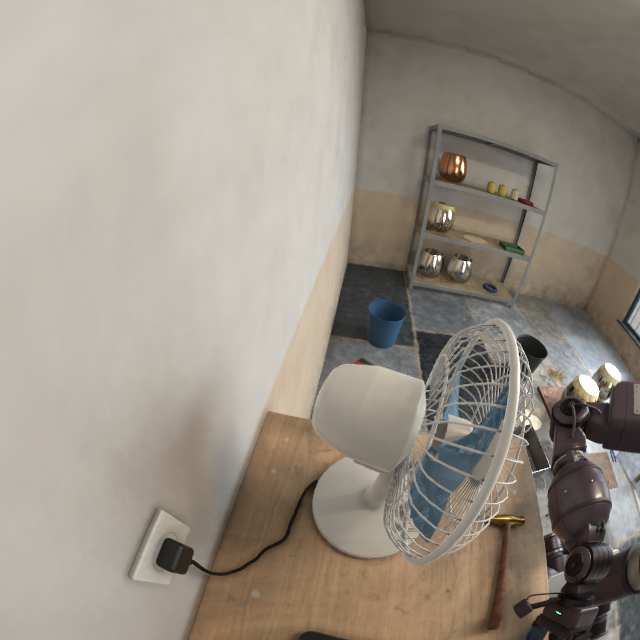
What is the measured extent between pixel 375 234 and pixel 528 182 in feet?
6.361

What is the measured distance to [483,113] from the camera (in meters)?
1.978

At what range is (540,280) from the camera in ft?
9.386

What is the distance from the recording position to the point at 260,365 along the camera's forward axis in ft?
1.654

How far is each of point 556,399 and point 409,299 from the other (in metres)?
1.686

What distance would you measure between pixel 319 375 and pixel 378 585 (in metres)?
1.483

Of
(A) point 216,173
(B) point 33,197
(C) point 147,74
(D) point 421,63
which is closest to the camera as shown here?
(B) point 33,197

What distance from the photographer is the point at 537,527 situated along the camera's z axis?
0.333 metres

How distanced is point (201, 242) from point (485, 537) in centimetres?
64.2

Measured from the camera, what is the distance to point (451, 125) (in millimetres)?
2152

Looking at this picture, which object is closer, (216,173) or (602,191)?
(216,173)

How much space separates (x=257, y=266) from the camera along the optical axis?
0.416 m

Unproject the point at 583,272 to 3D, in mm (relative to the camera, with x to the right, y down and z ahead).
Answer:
(3595, -648, 2606)

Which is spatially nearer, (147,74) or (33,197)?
(33,197)

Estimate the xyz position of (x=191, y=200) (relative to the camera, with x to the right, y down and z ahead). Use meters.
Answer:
(-0.114, -0.106, 0.217)

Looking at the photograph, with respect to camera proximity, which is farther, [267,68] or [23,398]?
[267,68]

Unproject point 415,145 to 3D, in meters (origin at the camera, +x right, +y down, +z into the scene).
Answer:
(0.971, -1.774, 2.369)

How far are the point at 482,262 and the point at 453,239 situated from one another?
81.5 centimetres

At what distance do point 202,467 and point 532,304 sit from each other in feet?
12.513

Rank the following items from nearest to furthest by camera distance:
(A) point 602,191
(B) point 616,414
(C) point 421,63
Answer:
(B) point 616,414 < (C) point 421,63 < (A) point 602,191

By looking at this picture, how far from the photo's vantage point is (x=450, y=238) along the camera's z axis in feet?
8.095

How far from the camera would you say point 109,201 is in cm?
12.8

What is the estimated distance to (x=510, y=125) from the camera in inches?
77.15
